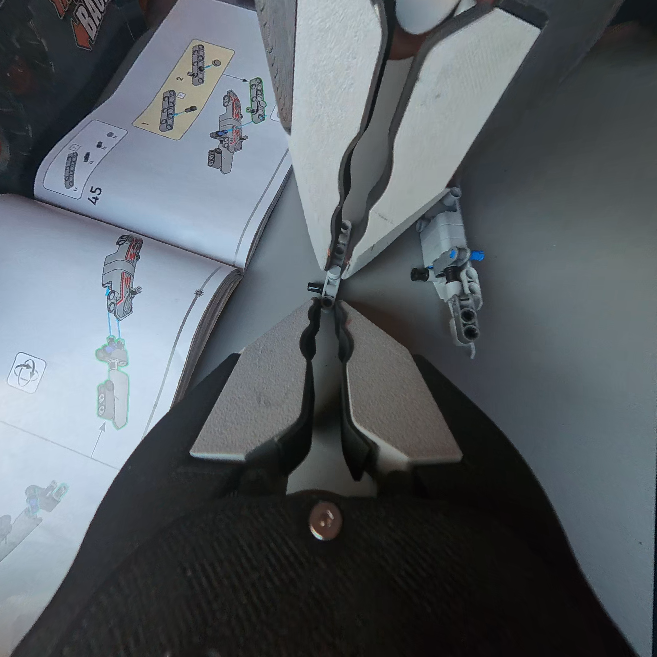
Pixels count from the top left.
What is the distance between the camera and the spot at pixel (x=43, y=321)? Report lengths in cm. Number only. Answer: 12.9
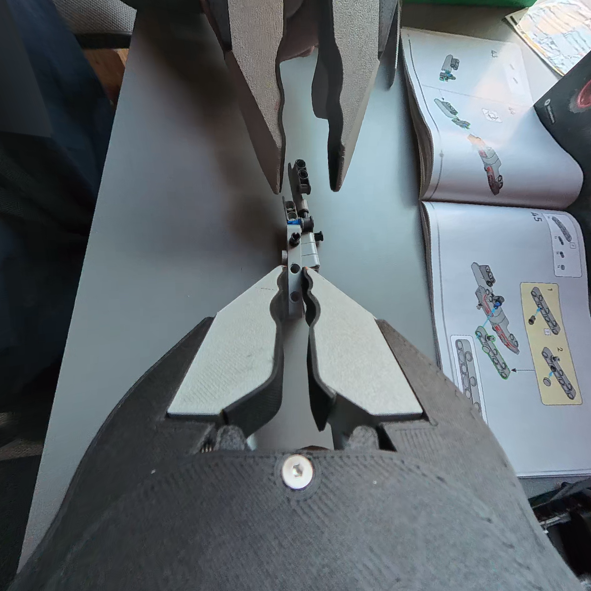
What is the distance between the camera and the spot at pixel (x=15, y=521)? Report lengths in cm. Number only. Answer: 19.1
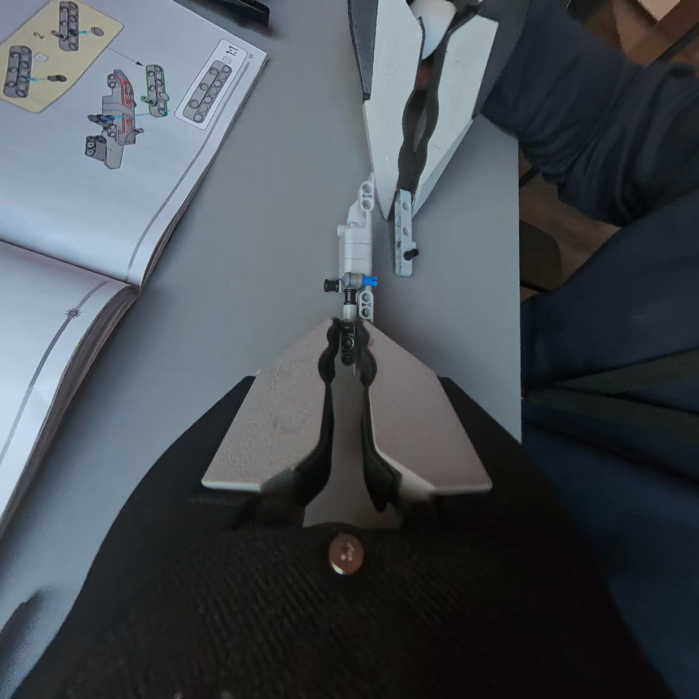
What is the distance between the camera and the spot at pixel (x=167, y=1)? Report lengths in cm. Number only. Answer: 18.7
